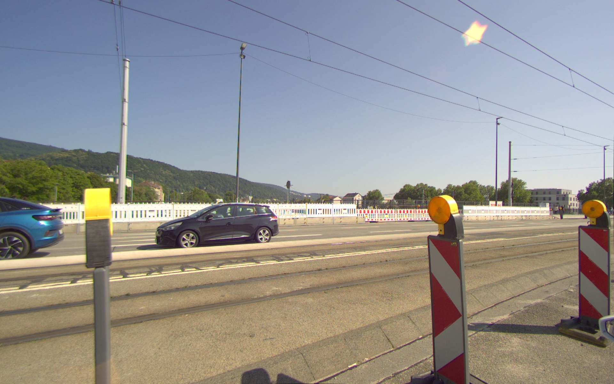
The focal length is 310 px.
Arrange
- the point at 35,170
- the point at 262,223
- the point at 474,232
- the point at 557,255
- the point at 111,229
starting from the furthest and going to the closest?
the point at 35,170, the point at 111,229, the point at 474,232, the point at 262,223, the point at 557,255

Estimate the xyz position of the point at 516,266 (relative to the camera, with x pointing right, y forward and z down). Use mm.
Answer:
(4086, 6203, 1366)

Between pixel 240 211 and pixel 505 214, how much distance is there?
3311cm

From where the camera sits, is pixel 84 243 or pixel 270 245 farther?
pixel 84 243

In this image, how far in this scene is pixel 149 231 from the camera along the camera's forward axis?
15.5 m

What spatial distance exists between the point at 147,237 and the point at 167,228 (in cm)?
383

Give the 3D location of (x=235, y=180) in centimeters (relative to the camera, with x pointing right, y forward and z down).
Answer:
(-533, 2266, -99)

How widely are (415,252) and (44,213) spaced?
9716 mm

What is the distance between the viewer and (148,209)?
56.5ft

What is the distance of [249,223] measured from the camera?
11.0 m

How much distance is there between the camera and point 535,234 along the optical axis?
12340 mm

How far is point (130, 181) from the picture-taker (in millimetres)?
44054

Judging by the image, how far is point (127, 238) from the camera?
12.3m

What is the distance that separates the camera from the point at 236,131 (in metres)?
22.8

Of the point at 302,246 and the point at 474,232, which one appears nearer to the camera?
the point at 302,246

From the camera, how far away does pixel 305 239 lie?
416 inches

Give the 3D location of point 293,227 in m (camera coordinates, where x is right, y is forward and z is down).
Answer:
(-0.89, 17.86, 1.77)

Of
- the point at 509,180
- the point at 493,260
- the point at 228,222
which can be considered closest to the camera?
the point at 493,260

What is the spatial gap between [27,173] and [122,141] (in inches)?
2291

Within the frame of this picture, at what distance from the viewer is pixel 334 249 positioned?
8.27m

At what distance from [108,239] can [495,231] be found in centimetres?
1602

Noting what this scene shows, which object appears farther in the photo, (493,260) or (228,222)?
(228,222)

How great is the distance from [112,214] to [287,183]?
12.0 metres
